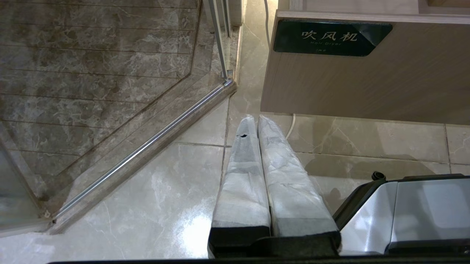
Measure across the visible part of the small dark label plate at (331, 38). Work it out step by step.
True size ≈ 9.9 cm
Endpoints: (275, 36), (382, 40)
Size in pixels = √((382 - 275)² + (40 - 36)²) = 107 px
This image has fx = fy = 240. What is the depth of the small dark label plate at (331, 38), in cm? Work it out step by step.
Depth = focal length × true size / size in pixels = 240 × 9.9 / 107 = 22.2 cm
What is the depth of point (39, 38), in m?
0.729
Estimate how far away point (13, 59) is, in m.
0.713
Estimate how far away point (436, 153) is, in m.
0.615
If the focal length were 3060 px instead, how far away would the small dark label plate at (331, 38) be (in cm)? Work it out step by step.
Depth = focal length × true size / size in pixels = 3060 × 9.9 / 107 = 283.1 cm
